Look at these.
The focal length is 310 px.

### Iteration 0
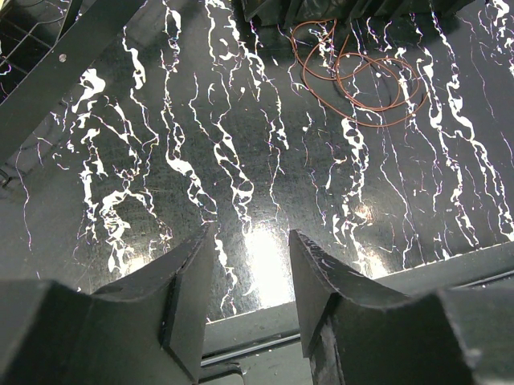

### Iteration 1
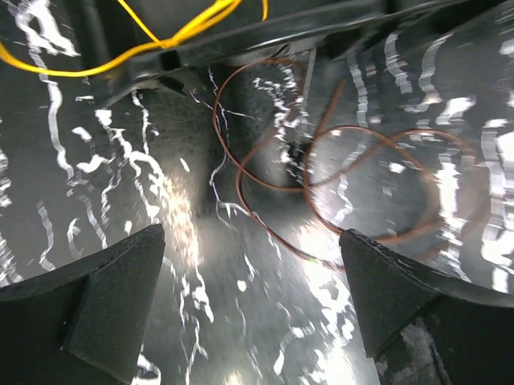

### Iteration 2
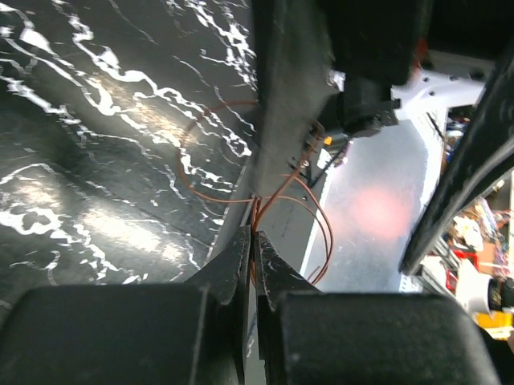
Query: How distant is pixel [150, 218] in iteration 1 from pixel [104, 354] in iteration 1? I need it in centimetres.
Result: 13.5 cm
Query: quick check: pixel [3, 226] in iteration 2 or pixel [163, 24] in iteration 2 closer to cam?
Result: pixel [3, 226] in iteration 2
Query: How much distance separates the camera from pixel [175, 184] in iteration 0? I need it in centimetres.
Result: 35.0 cm
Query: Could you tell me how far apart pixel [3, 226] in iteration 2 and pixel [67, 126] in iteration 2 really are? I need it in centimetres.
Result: 10.0 cm
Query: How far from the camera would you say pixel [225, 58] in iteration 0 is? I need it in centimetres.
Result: 38.8 cm
